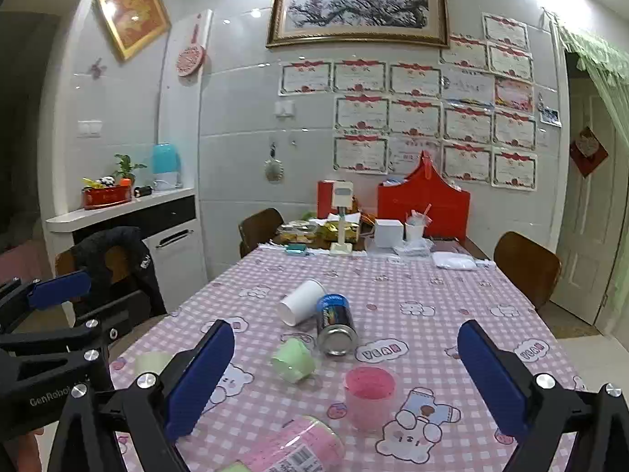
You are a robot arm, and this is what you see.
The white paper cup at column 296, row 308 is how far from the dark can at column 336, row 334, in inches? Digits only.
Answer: 4.6
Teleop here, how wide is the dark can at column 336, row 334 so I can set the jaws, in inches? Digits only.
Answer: 2.3
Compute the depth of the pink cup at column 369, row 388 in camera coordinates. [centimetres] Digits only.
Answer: 32.1
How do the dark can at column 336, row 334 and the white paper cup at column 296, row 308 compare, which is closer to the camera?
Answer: dark can
